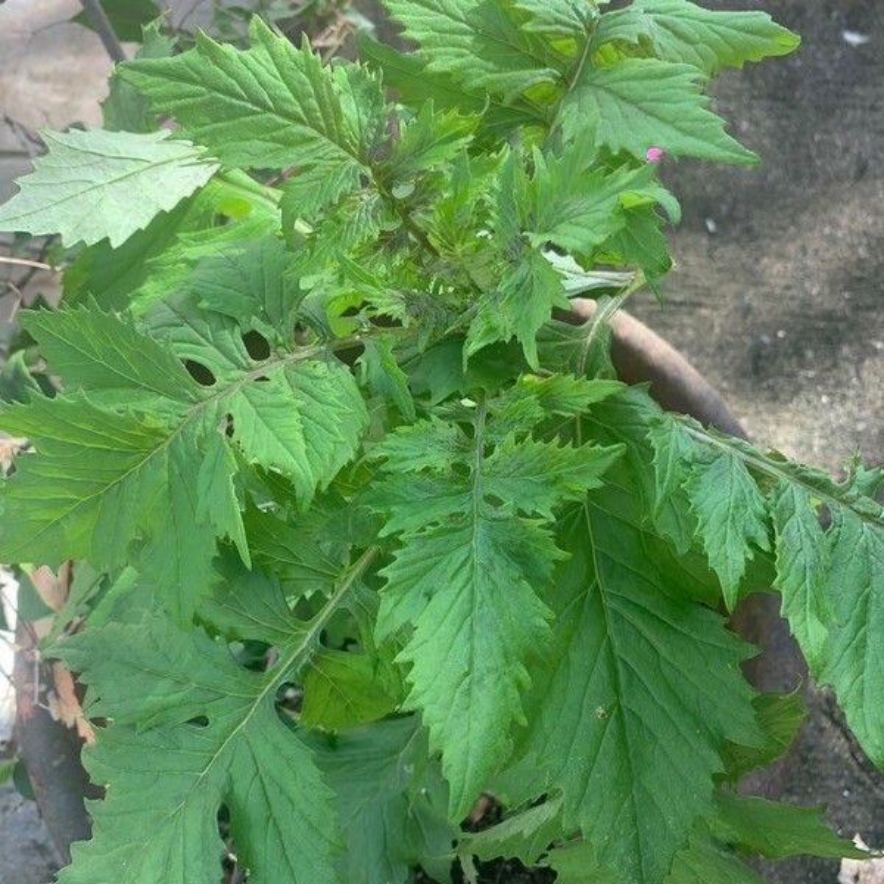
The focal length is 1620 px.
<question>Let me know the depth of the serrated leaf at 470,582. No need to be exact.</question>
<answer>Approximately 0.53 m</answer>
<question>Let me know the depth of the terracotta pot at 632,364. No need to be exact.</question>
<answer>Approximately 0.74 m</answer>
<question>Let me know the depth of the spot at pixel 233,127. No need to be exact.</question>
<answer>Approximately 0.55 m</answer>
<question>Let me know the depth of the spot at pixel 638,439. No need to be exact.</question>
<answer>Approximately 0.60 m</answer>
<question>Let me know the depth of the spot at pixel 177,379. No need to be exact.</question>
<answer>Approximately 0.57 m</answer>
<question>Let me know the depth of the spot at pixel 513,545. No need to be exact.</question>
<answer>Approximately 0.53 m</answer>
